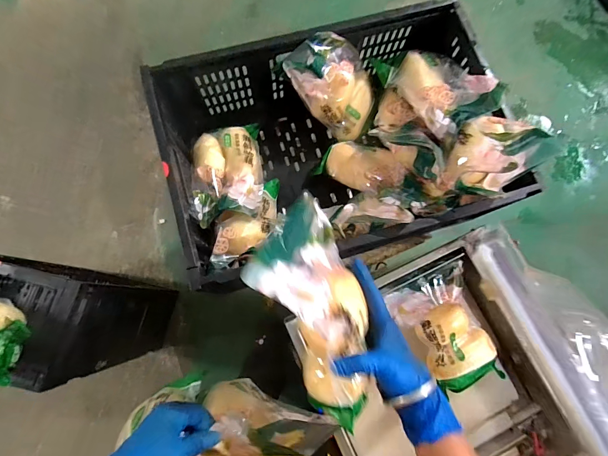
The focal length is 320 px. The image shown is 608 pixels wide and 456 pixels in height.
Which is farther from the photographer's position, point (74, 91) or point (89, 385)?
point (74, 91)

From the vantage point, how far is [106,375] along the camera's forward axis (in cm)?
121.9

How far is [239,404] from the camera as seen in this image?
47.9 centimetres

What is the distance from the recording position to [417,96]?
0.62 m

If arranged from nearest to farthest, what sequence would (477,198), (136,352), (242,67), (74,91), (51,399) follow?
(477,198), (242,67), (136,352), (51,399), (74,91)

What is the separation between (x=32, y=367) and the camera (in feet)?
2.12

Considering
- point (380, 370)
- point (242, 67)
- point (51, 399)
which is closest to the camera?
point (380, 370)

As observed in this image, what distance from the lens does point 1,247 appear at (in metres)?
1.28

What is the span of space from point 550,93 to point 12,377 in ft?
7.17

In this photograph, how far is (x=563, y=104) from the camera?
4.967ft

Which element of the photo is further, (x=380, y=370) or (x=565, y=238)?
(x=565, y=238)

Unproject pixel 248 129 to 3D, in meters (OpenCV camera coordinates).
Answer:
(-0.126, -0.223, 0.729)

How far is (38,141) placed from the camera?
1.42 meters

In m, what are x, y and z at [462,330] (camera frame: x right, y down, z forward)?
(0.296, 0.192, 0.604)

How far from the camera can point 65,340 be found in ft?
2.22

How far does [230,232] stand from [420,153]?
368mm

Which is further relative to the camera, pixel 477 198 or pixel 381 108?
pixel 381 108

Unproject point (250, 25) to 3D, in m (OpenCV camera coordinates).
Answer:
(-0.251, -0.960, 1.520)

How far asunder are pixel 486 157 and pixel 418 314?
0.31 meters

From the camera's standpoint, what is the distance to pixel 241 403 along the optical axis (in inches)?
19.03

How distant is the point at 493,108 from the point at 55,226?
1.59 meters

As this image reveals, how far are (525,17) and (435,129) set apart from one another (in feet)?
5.08

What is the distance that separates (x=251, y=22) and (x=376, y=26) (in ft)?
3.72
